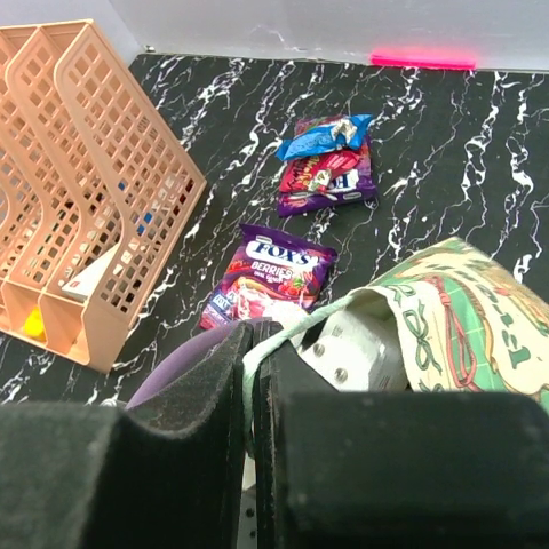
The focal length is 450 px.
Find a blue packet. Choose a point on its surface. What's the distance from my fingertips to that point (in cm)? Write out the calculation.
Where the fingertips would meet: at (255, 329), depth ≈ 14.9 cm
Blue packet: at (343, 132), depth ≈ 54.7 cm
Ahead = object depth − fingertip depth = 54.7 − 14.9 = 39.8 cm
Right of the fingertips ≈ 8.6 cm
Down from the fingertips ≈ -19.6 cm
Total distance = √(ahead² + right² + down²) = √(39.8² + 8.6² + (-19.6)²) = 45.2 cm
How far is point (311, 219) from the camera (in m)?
0.599
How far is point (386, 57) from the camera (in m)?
0.689
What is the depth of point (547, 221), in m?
0.493
